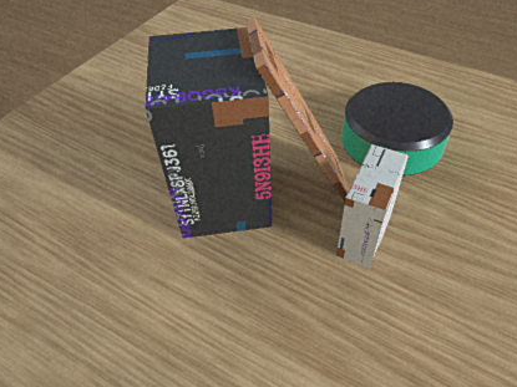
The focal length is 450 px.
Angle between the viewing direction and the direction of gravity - 42°
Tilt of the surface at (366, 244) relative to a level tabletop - 90°
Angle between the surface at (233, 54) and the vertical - 90°
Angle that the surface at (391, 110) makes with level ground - 0°
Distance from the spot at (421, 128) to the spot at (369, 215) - 5 inches
